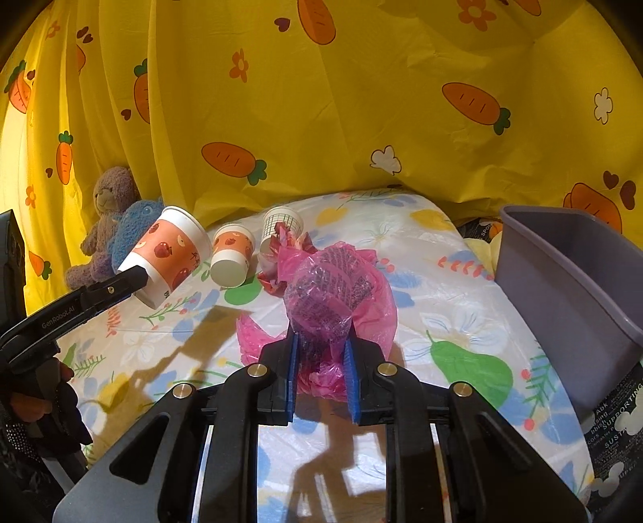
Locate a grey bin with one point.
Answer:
[571,282]

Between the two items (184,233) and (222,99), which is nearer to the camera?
(184,233)

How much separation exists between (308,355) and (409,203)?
15.05 inches

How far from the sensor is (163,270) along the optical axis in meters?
0.181

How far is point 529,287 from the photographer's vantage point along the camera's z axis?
17.3 cm

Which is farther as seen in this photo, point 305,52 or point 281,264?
point 305,52

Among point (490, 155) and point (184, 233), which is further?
point (490, 155)

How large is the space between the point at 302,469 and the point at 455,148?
57.0cm

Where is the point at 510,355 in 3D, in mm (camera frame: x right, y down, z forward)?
(164, 79, 156)

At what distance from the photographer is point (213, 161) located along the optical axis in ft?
1.678

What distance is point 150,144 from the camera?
1.521ft

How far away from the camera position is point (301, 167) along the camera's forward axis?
0.480m

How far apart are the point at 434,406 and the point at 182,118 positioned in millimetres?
608

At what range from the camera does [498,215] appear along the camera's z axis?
454 mm

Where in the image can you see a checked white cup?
[284, 218]

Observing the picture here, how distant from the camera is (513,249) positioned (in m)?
0.194

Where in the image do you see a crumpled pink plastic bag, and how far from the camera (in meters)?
[334,298], 0.101 meters

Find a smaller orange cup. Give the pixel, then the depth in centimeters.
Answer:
(231, 262), 31.8 centimeters

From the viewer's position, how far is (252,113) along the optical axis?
1.462 ft

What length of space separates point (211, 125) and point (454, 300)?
576 millimetres

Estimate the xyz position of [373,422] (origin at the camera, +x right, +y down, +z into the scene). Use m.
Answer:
(0.017, 0.050, 0.065)
